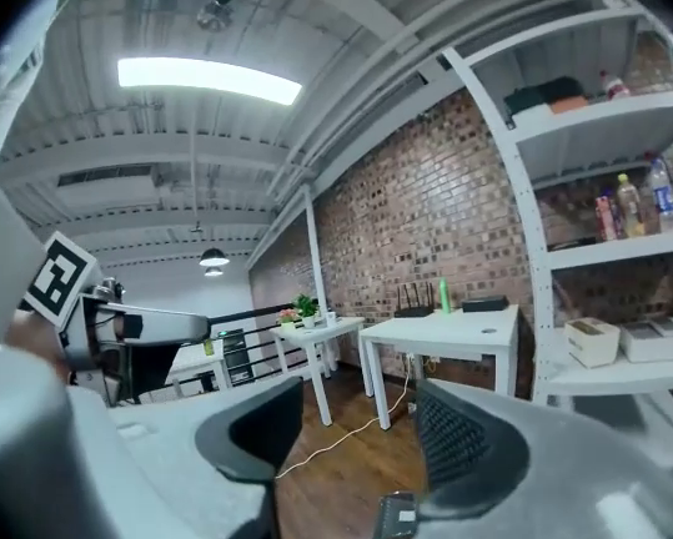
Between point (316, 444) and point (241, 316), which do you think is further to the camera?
point (241, 316)

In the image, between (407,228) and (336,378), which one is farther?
(336,378)

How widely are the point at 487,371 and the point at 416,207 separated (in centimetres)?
132.1

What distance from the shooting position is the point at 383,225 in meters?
1.659

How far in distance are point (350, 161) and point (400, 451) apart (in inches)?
101.17

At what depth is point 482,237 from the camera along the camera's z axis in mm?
991

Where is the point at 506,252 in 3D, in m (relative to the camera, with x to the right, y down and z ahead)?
(1.004, -0.122, 0.875)

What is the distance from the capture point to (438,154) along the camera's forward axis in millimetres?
1181

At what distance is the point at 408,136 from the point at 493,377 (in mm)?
1976

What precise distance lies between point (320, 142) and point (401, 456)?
8.679 ft

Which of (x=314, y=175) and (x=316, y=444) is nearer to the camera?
(x=316, y=444)

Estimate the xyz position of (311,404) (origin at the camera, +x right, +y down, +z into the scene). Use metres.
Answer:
(-0.261, 1.251, 1.518)

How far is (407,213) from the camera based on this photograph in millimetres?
1448

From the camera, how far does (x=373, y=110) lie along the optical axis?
5.243ft

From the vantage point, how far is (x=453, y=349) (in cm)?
65.8

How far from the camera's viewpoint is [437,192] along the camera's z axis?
48.26 inches

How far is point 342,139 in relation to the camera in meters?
2.057

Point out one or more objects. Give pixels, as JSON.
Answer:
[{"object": "pan", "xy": [397, 515]}]
